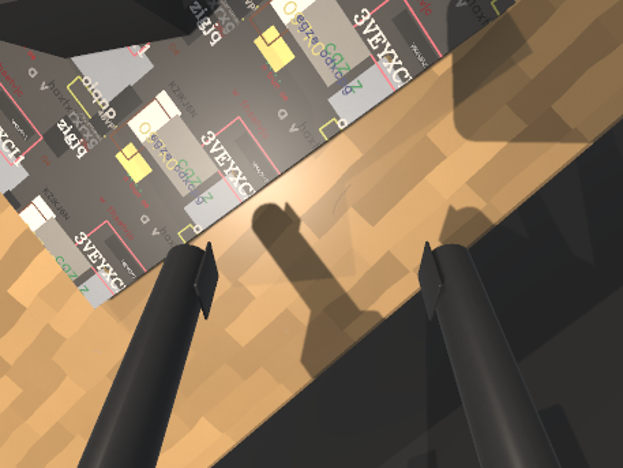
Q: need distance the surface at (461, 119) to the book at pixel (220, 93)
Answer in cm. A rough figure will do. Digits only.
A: 9
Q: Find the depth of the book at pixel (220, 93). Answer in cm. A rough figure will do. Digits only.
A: 14
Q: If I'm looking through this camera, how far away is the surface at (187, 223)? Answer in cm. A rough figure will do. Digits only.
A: 15
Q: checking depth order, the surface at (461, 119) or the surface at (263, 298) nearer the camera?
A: surface at (461, 119)
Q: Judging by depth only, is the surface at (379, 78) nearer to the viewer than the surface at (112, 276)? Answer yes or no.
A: Yes.
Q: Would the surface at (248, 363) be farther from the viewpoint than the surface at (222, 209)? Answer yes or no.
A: Yes.
